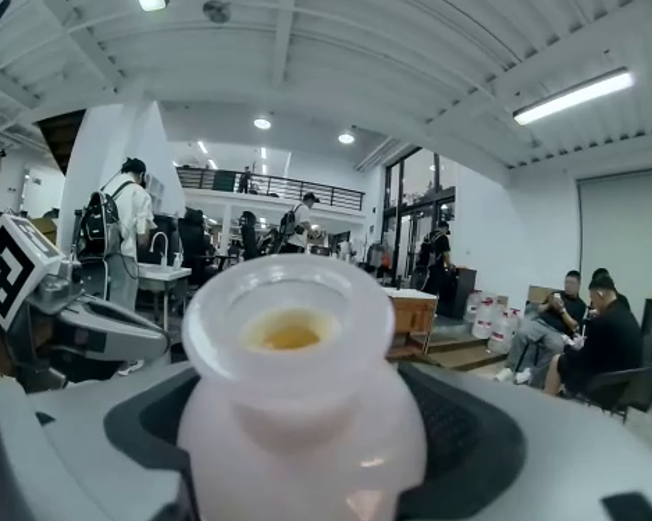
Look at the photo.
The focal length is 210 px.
<question>how far between pixel (388, 171) and pixel (406, 335)
Report lengths in centimeters. Digits only.</question>
<answer>676</answer>
<question>Judge whether pixel (453, 304) lies more than 200 centimeters away from the camera. Return a boolean.</question>
<answer>true</answer>
<question>From where the camera sits, does pixel (406, 335) lie nearer than pixel (384, 152)? Return a boolean.</question>
<answer>true</answer>
<question>Which sits in front relative to the camera, pixel (442, 188) or pixel (388, 171)?</question>
<answer>pixel (442, 188)</answer>
<question>How far away does pixel (438, 161) sit from the point where this was shot (centimeters)? Digits only.</question>
<answer>495</answer>
